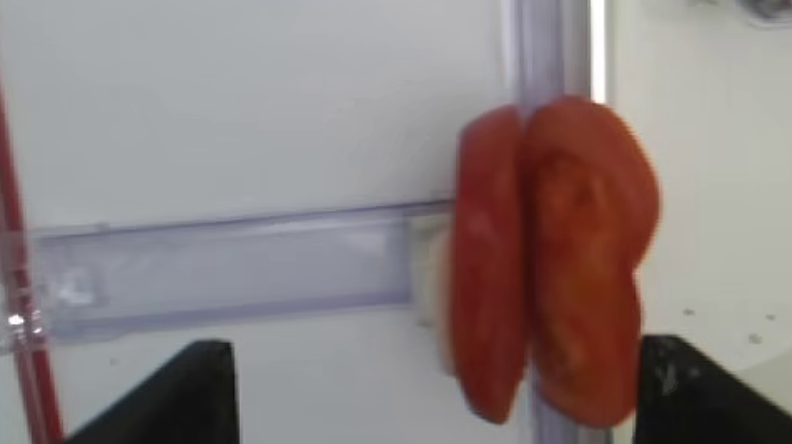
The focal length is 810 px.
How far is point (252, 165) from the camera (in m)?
0.255
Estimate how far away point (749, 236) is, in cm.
25.7
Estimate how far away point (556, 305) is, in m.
0.213
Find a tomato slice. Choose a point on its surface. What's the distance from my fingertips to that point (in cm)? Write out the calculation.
Where the fingertips would meet: at (438, 395), depth ≈ 12.1 cm
Tomato slice: at (486, 305), depth ≈ 19.7 cm
Ahead = object depth - fingertip depth = 19.7 - 12.1 = 7.6 cm
Right of the fingertips ≈ 1.2 cm
Down from the fingertips ≈ -0.4 cm
Total distance = √(ahead² + right² + down²) = √(7.6² + 1.2² + (-0.4)²) = 7.7 cm
